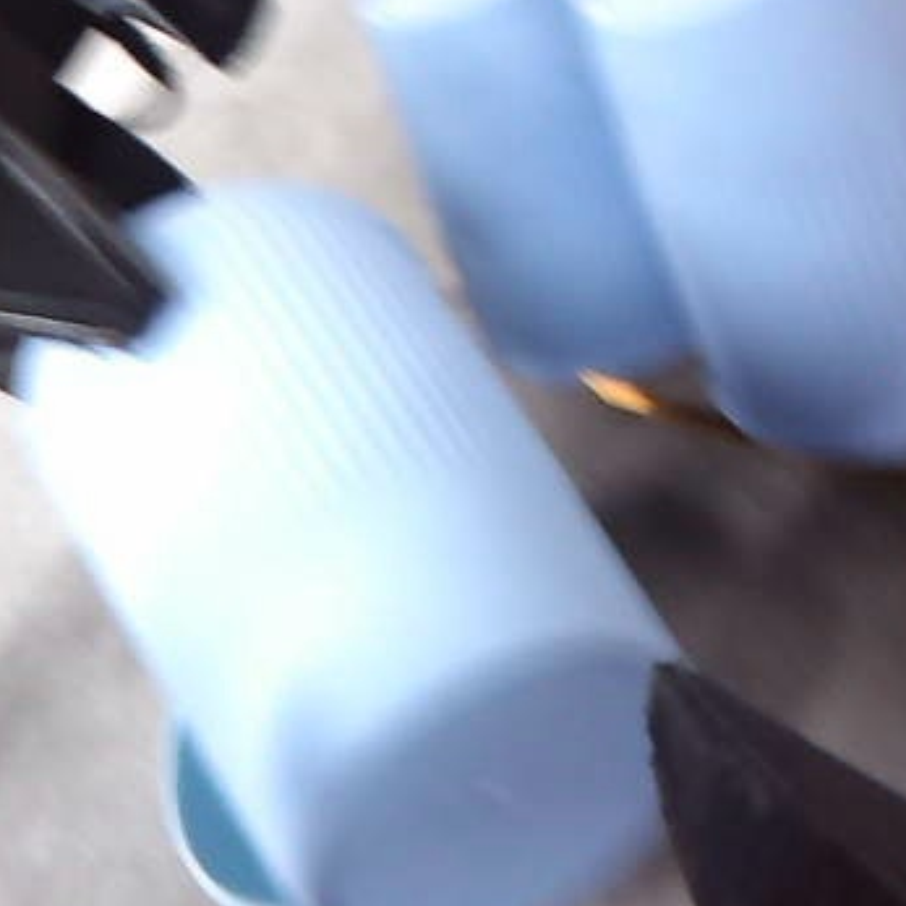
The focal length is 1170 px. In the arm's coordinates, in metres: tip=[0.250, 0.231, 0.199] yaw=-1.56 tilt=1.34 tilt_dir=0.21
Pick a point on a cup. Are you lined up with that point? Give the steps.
Cup: at (873, 233)
Going straight down, the gripper lands: below the image
Offset right in the image ~ 0.077 m
Offset up in the image ~ 0.113 m
Image right, in the arm's axes = (cos(yaw), sin(yaw)) = (cos(-1.56), sin(-1.56)) = (0.011, -1.000)
Image up, in the arm's axes = (-sin(yaw), cos(yaw)) = (1.000, 0.011)
Move = offset right * image right + offset up * image up = 0.077 * (0.011, -1.000) + 0.113 * (1.000, 0.011) = (0.114, -0.076) m
New position = tip + move = (0.250, 0.231) + (0.114, -0.076) = (0.364, 0.155) m
Distance to move = sqrt(0.114**2 + (-0.076)**2) = 0.137 m
Lined up (within 0.02 m)? 0.137 >= 0.02, so no
